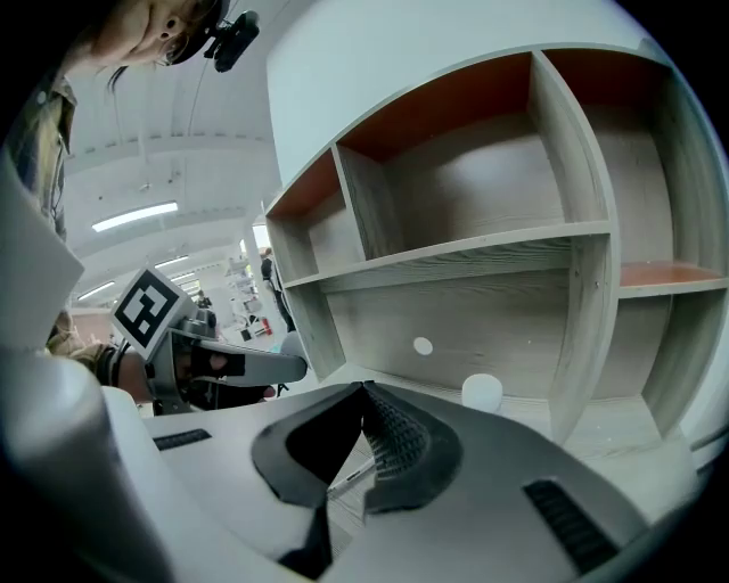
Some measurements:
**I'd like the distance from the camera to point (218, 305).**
145.8 inches

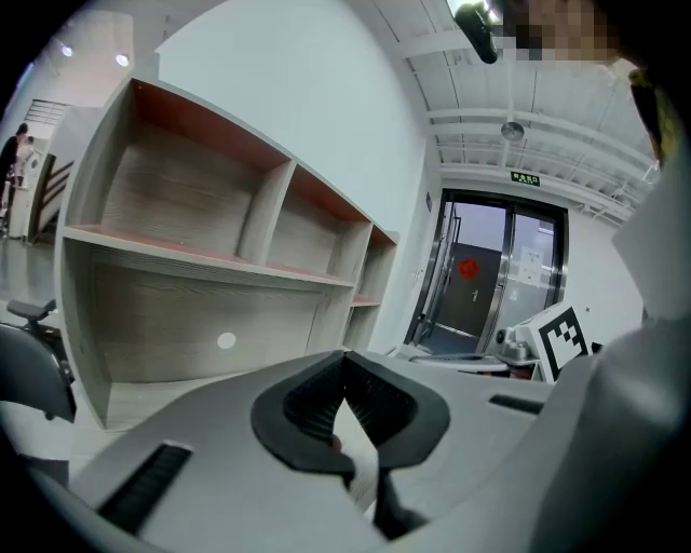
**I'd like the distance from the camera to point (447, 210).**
85.0 inches

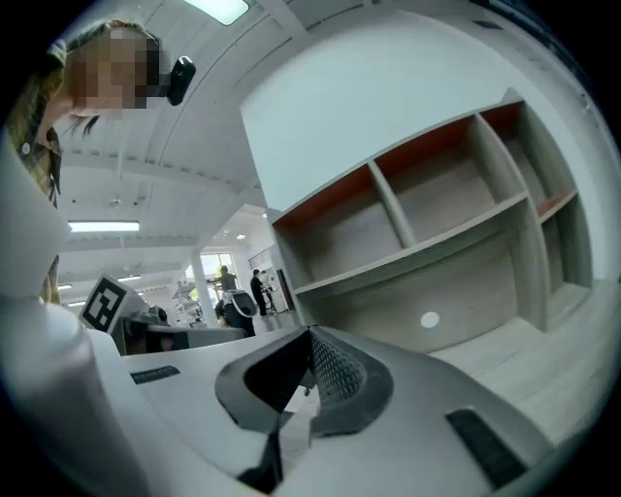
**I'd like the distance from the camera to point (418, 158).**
12.0 inches

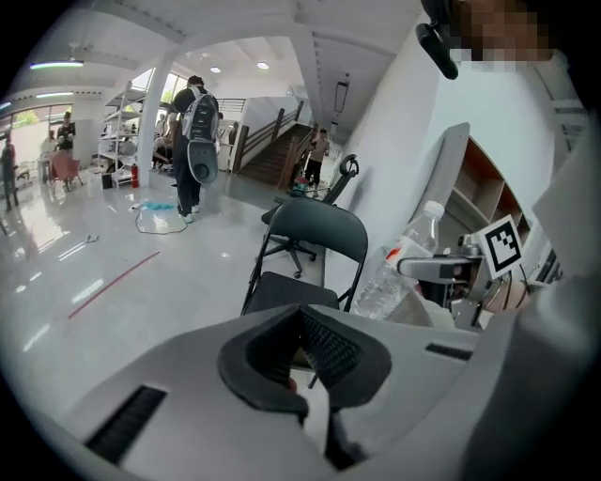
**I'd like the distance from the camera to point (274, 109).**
140.8 inches

